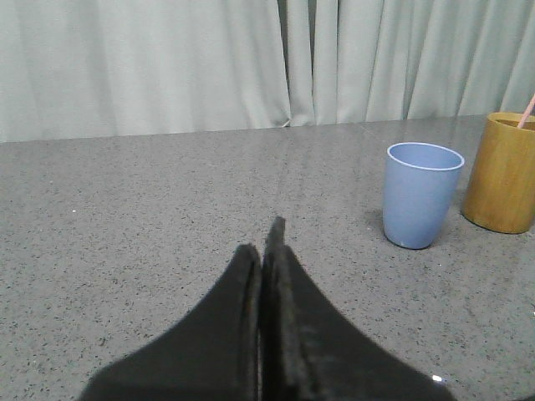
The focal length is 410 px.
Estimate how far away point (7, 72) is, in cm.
67.1
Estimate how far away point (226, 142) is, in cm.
76.3
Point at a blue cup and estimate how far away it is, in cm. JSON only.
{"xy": [422, 173], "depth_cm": 41.1}
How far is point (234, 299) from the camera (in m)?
0.09
